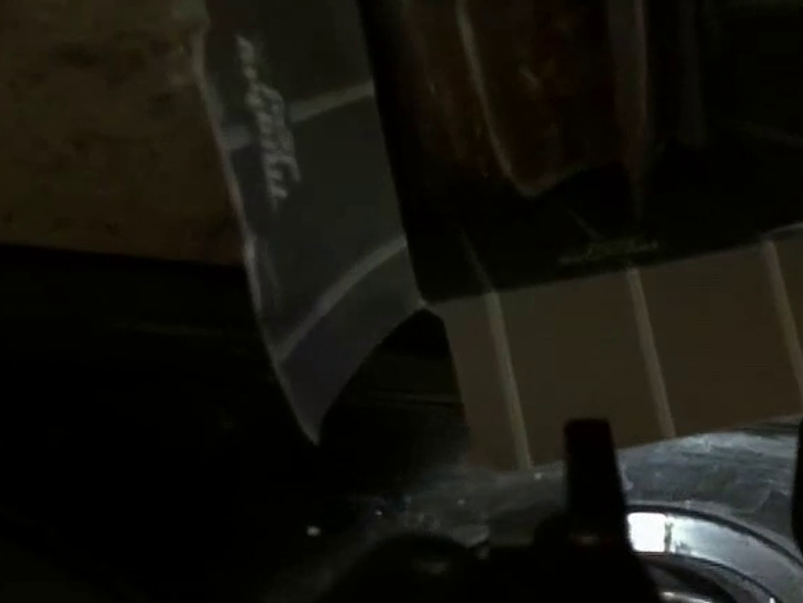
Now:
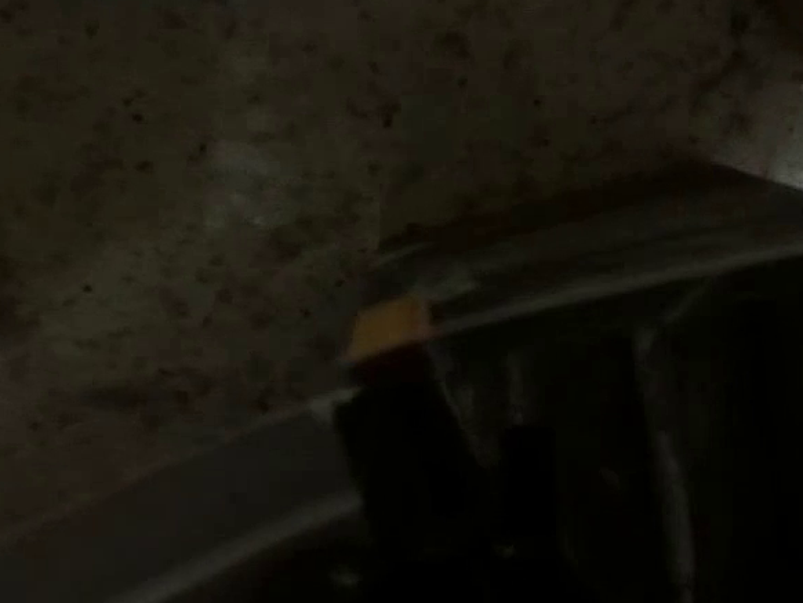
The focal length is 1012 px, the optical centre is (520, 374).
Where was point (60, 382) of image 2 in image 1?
[30, 43]
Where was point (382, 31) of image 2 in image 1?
out of view
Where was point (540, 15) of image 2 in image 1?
out of view
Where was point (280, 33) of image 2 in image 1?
out of view
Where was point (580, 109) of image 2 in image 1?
out of view
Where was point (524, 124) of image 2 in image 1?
out of view
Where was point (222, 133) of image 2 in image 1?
out of view
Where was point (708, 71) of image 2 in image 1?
out of view
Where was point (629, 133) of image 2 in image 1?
out of view
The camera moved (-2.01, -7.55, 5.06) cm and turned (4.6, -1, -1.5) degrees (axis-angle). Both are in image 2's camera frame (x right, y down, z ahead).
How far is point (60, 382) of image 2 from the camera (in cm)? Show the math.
Match in image 1: (30, 43)
Lens distortion: small
Without the rotation = (30, 43) rotated by (-4.6, 1, 1.5) degrees = (70, 121)
Disparity in y = 121 − 382 = -261 px
Pixels from centre = 121 − 374 = -253 px
Depth = (focal length × move down − pixels from centre × move ahead) ÷ disparity = (1012 × (-7.55) − (-253) × 5.06) ÷ (-261) = (-7640.6 − (-1280.18)) ÷ (-261) = -6360.42 ÷ (-261) = 24.4 cm
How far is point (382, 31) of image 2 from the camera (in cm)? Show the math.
Match in image 1: out of view, so can't triangulate
Estimated depth ≈ 23.3 cm
